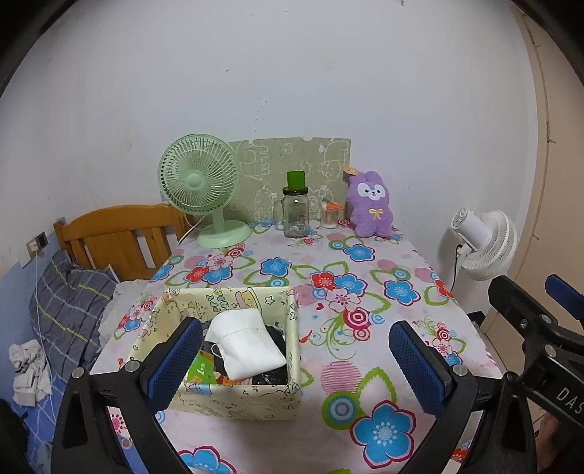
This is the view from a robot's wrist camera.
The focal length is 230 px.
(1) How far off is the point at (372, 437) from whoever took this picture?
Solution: Depth: 190 millimetres.
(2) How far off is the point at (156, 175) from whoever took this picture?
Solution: Depth: 673 millimetres.
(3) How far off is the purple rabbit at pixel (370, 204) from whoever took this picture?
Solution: Depth: 625 millimetres.
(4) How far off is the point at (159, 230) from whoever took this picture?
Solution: Depth: 752 millimetres.
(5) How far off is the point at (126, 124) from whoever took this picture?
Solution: Depth: 558 millimetres.
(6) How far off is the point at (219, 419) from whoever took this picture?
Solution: Depth: 218 millimetres.
